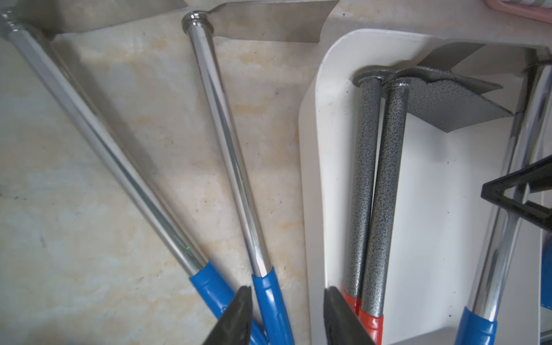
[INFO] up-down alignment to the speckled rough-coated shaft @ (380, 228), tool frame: 5 centimeters down.
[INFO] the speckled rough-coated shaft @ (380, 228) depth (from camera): 20 centimeters.
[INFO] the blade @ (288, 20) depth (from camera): 19 centimeters.
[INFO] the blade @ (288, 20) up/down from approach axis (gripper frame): 13 centimeters up.
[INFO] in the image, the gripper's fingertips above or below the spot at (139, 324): Above.
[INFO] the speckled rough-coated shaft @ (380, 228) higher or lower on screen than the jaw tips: Higher.
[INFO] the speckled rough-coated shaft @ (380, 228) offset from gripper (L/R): 10 centimeters to the right.
